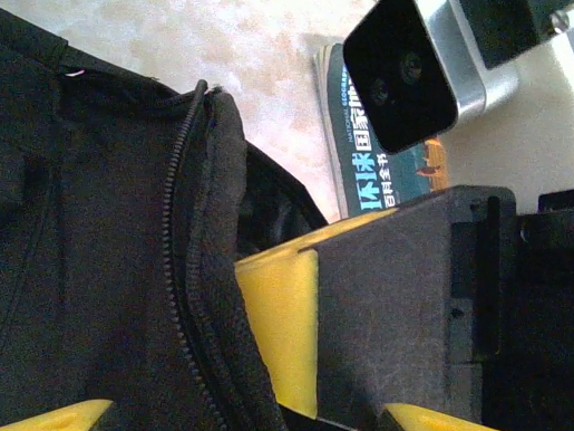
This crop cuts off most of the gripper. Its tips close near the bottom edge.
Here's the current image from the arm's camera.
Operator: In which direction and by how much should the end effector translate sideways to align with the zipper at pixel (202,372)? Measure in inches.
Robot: Just about 0.5in to the left.
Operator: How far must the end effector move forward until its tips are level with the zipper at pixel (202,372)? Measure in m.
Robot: I'd say 0.015m.
